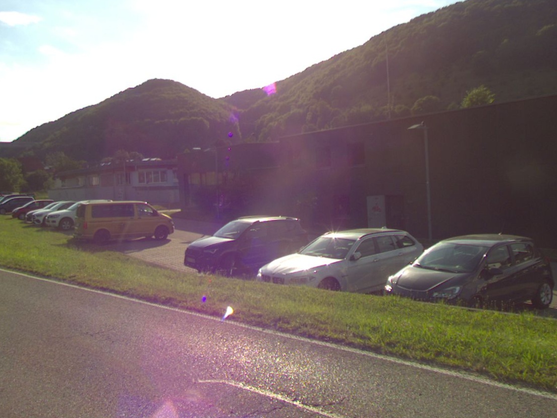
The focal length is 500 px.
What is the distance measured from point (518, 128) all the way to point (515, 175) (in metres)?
1.76

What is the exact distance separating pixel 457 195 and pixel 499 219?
2034 mm

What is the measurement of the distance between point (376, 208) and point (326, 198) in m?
4.17

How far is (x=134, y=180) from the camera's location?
59.0 metres

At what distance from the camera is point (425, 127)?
68.7 feet

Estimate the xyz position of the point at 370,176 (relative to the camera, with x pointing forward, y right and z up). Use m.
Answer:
(26.74, 4.69, 1.63)

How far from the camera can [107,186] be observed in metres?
65.9

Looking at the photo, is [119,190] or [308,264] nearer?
[308,264]

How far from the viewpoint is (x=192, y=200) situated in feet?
122

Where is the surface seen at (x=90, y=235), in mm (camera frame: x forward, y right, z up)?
(22074, -8503, -1187)

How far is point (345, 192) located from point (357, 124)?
11.9ft

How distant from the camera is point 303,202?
28.2 meters

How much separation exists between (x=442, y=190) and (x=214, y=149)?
19.7m

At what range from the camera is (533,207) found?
20802mm

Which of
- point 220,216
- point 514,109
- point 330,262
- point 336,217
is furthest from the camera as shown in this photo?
point 220,216

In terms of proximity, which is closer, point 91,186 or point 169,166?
point 169,166

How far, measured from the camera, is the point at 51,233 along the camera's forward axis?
27705 millimetres

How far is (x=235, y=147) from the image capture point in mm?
36489

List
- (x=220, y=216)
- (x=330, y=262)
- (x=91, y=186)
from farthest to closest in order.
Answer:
1. (x=91, y=186)
2. (x=220, y=216)
3. (x=330, y=262)

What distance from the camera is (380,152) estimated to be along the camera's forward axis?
2612 cm

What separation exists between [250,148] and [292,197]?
19.1 feet

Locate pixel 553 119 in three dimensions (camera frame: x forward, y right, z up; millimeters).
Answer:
(19770, 10035, 3239)
